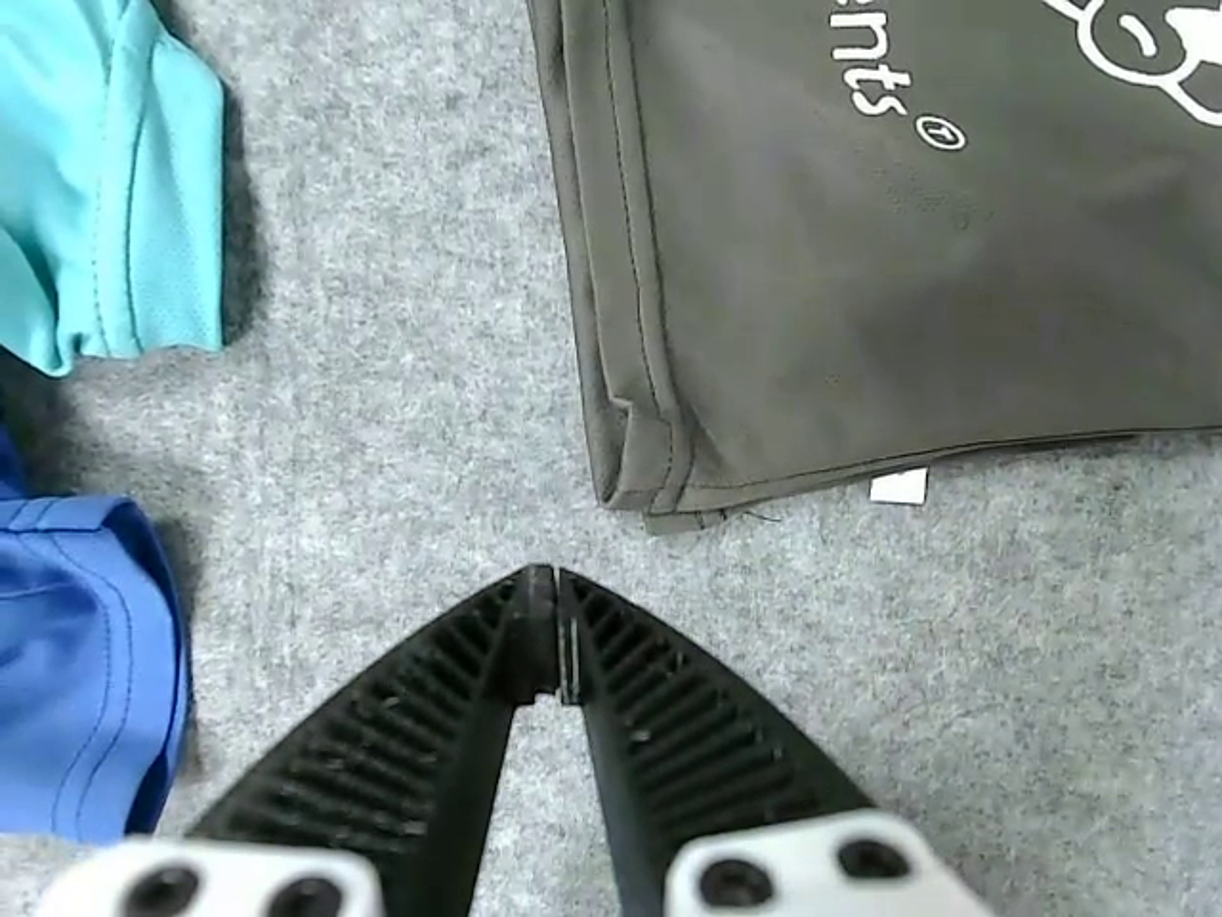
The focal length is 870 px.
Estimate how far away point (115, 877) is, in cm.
7.1
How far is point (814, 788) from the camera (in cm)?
8.5
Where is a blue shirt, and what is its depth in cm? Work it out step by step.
Location: (77, 669)
Edge pixels: (95, 497), (95, 841)
Size in pixels = 841 - 497 = 344 px
True size ≈ 8.2 cm
Depth = focal length · true size / size in pixels = 870 · 8.2 / 344 = 20.7 cm
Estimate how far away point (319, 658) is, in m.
0.231
